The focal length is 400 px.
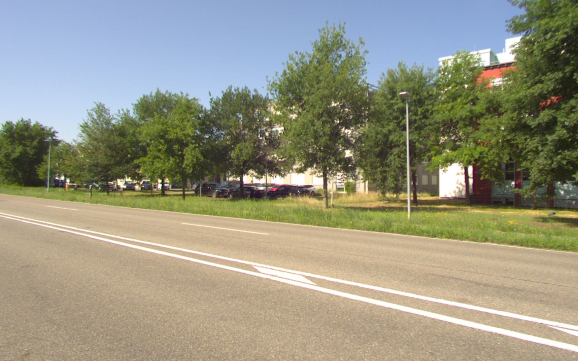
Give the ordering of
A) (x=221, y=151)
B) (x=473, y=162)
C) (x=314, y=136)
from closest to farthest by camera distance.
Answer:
(x=314, y=136) < (x=473, y=162) < (x=221, y=151)

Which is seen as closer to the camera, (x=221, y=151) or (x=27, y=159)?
(x=221, y=151)

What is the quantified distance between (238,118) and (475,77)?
20254 millimetres

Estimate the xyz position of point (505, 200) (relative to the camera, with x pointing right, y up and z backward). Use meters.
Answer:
(20.30, -1.79, -37.74)

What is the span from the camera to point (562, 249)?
31.3 ft

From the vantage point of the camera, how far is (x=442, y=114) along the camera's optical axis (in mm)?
31443

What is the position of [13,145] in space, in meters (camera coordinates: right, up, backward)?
(-43.17, 5.40, -62.75)

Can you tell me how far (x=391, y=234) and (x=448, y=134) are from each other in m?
21.9

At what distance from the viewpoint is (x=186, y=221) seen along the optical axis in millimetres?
14934

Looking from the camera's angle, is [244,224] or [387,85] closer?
[244,224]

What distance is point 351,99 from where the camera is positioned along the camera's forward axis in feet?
70.3

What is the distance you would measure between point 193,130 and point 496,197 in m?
28.5

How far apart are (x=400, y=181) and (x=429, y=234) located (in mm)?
22584

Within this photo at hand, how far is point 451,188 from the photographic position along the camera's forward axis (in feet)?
150

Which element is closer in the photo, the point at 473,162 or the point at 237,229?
the point at 237,229

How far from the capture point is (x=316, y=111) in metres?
22.6

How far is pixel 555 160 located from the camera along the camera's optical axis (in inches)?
608

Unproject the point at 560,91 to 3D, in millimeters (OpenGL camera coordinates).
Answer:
(12328, 3926, -18066)

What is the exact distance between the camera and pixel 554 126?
16.0 metres

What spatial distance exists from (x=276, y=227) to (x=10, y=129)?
65452 millimetres

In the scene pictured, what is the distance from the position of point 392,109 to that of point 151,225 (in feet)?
85.7

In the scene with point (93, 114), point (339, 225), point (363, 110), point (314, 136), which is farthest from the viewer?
point (93, 114)

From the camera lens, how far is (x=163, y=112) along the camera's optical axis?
162 feet
